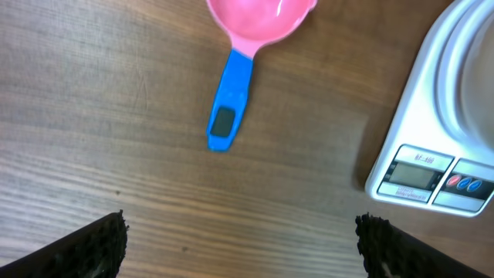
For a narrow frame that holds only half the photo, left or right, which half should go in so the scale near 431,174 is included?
Right.

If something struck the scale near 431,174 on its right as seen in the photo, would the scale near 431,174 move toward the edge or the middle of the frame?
The middle.

